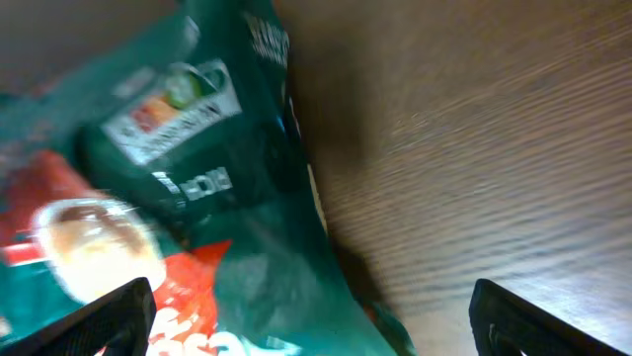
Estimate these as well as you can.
[INFO] Image-frame vertical shift to point the fingers at the teal packet: up
[INFO] required lateral move for the teal packet: left
[INFO] jaw tips to the teal packet forward along the approach axis: 2.5 cm
